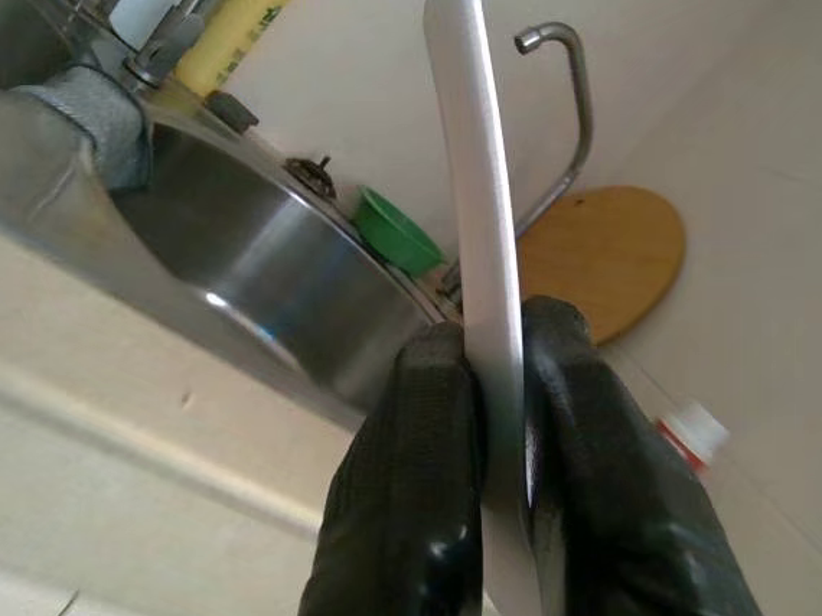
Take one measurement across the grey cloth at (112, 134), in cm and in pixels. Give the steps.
Actual size ≈ 10.1 cm
Endpoints: (56, 75), (149, 173)
Apparent size = √((149 − 56)² + (173 − 75)²) = 135 px
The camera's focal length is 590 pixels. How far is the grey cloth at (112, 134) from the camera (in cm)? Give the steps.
Distance = focal length × actual size / apparent size = 590 × 10.1 / 135 = 44.1 cm
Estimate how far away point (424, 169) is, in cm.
78.1
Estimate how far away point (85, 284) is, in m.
0.24
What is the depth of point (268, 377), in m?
0.29
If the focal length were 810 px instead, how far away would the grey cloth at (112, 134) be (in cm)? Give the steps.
Distance = focal length × actual size / apparent size = 810 × 10.1 / 135 = 60.6 cm
